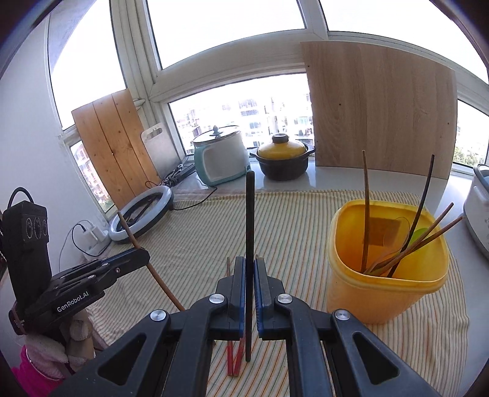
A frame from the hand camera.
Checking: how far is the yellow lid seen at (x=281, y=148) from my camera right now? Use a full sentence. Relative to the camera, the yellow lid seen at (x=281, y=148) sits at a depth of 50.8 cm.
